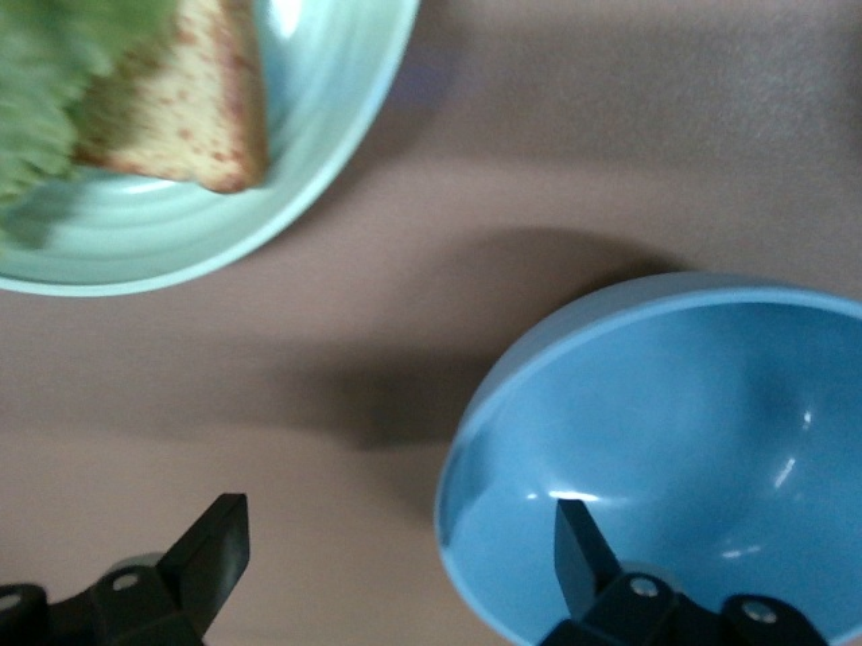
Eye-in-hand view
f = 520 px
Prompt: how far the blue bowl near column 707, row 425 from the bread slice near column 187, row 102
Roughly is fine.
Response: Approx. 18 cm

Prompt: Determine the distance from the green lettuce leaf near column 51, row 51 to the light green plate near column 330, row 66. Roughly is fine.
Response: Approx. 6 cm

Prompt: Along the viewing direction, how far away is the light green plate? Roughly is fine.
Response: Approx. 13 cm

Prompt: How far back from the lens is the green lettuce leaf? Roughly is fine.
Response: Approx. 10 cm

